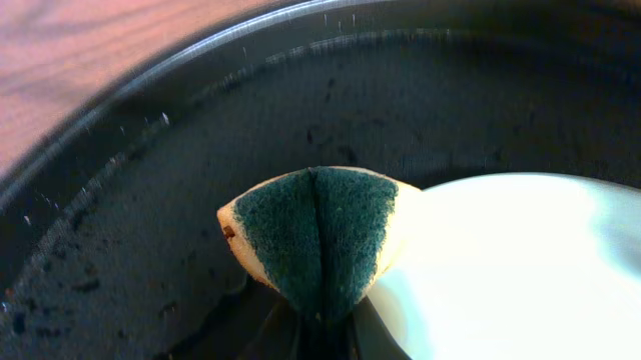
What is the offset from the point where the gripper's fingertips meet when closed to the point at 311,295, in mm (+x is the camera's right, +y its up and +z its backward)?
(-2, 7, 21)

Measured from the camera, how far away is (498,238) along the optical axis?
120mm

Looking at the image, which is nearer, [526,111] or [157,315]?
[157,315]

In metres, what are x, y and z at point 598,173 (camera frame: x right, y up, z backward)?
(0.108, 0.003, -0.126)

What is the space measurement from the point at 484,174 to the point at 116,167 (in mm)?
158

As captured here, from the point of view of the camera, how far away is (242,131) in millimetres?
149

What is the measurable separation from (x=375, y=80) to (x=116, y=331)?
5.84 inches

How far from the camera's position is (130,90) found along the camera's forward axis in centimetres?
14.4

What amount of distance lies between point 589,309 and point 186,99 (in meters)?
0.181

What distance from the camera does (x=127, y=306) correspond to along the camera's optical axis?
0.393 ft

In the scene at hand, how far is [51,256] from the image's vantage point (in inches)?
5.06

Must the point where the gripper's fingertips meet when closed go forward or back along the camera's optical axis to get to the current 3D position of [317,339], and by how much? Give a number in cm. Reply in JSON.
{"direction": "back", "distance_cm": 2.4}

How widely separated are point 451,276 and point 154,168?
0.130 meters

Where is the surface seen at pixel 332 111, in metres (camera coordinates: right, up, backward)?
(0.004, 0.032, -0.150)

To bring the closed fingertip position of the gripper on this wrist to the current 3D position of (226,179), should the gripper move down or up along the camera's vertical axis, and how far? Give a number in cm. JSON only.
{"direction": "up", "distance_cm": 3.4}

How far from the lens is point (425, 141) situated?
0.140 m

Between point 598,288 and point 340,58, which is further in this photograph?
point 340,58

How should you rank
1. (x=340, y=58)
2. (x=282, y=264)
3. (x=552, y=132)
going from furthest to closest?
(x=340, y=58)
(x=552, y=132)
(x=282, y=264)

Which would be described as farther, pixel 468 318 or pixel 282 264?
pixel 468 318

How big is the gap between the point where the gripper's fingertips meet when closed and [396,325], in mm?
34

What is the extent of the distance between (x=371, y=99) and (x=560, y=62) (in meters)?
0.088

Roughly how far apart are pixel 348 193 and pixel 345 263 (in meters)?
0.018

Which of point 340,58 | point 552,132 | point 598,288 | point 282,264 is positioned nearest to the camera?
point 282,264

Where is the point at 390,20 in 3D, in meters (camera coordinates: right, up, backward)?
(0.033, 0.080, -0.161)

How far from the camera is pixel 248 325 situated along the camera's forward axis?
0.115 metres

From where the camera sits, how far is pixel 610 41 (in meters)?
0.140

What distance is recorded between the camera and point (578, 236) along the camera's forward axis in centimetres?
11.7
